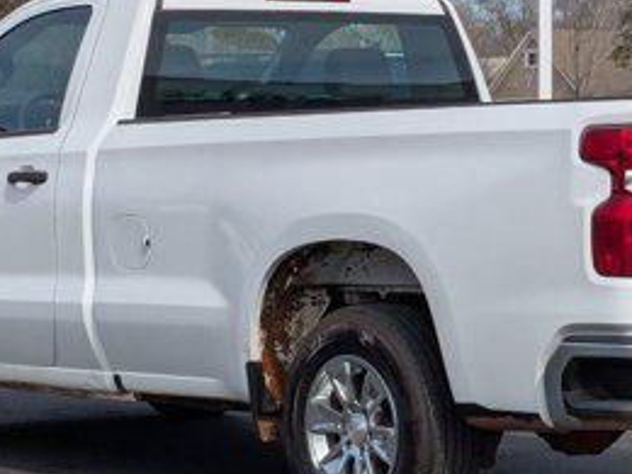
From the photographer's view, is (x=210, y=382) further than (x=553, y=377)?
Yes

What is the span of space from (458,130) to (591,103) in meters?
0.55

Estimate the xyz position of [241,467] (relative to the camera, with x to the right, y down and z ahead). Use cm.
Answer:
(-32, 100, 912)

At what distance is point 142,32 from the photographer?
8.38 metres

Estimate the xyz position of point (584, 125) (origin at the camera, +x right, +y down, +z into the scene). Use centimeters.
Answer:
(80, -33, 622)

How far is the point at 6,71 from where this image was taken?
8998 mm

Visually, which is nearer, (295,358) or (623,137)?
(623,137)

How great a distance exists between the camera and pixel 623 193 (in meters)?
6.19

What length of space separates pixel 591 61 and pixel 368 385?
55.6 metres

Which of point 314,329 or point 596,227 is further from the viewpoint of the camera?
point 314,329

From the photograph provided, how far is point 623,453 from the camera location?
30.7 feet

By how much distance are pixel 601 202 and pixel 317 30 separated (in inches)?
107

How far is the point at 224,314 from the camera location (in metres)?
7.60

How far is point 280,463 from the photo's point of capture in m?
9.24

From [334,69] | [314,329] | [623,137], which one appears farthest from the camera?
[334,69]

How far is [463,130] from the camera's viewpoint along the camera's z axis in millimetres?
6623

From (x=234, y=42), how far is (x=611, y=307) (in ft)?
9.18

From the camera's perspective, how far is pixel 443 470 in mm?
6850

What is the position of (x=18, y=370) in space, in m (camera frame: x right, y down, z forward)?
(-1.22, 0.55, 8.70)

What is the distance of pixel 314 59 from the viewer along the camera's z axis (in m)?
8.65

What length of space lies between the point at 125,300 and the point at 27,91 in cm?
125

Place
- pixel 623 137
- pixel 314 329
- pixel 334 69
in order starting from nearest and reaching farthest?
pixel 623 137 → pixel 314 329 → pixel 334 69

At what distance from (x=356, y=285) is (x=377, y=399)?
47cm
